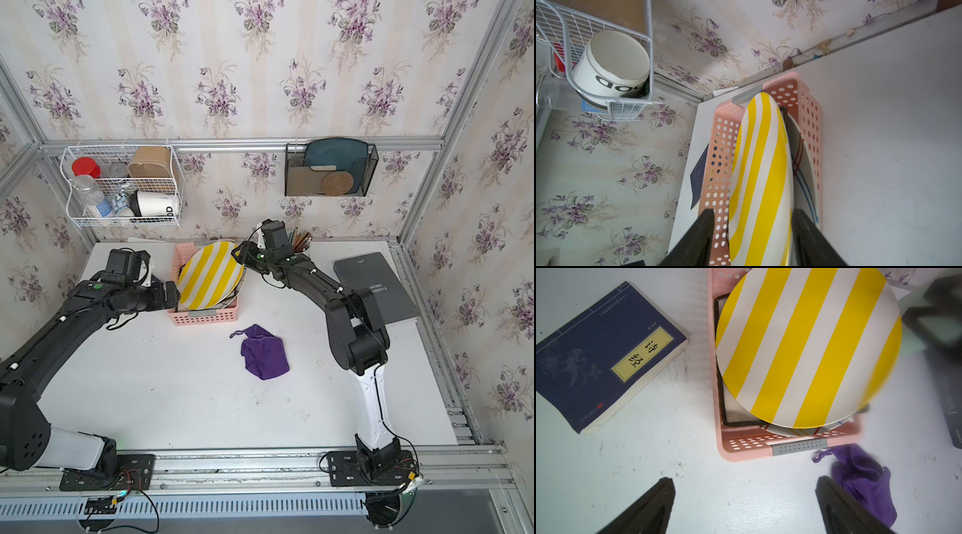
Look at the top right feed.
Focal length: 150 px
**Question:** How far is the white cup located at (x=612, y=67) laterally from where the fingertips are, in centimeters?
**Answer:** Left: 17.3 centimeters.

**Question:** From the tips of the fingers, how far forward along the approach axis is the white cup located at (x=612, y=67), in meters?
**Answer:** 0.135 meters.

